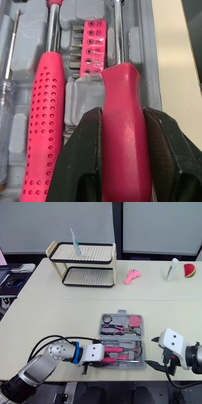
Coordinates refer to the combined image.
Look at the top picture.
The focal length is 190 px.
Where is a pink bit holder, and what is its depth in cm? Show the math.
Position in the image: (95, 51)
Endpoints: (82, 47), (106, 49)
Apparent size = √((106 - 82)² + (49 - 47)²) = 24 px
Real size ≈ 1.7 cm
Depth = focal length × real size / apparent size = 190 × 1.7 / 24 = 13.5 cm
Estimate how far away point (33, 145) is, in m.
0.111
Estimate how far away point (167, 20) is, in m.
0.158
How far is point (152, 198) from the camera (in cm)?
7.4
